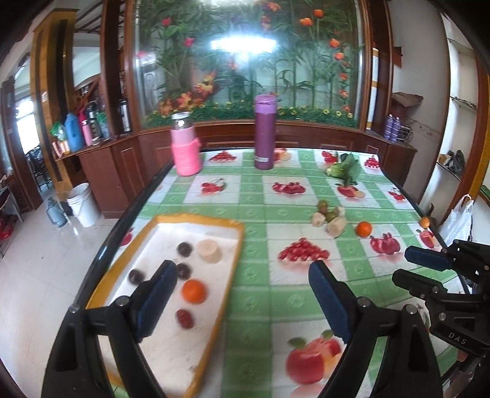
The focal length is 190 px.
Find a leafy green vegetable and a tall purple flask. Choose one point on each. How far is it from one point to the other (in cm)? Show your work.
Leafy green vegetable: at (344, 169), depth ≈ 48.5 cm
Tall purple flask: at (265, 132), depth ≈ 49.2 cm
Gap across the image ≈ 25.7 cm
Depth gap = 49.2 - 48.5 = 0.7 cm
Total distance = sqrt(gap across the image^2 + depth gap^2) = sqrt(25.7^2 + 0.7^2) = 25.7 cm
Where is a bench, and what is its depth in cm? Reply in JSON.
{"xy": [276, 211], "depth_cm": 40.2}
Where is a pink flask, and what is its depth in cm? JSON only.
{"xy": [184, 147], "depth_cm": 48.2}
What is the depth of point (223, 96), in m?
1.182
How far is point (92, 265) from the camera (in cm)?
28.0
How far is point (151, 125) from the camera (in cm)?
123.1
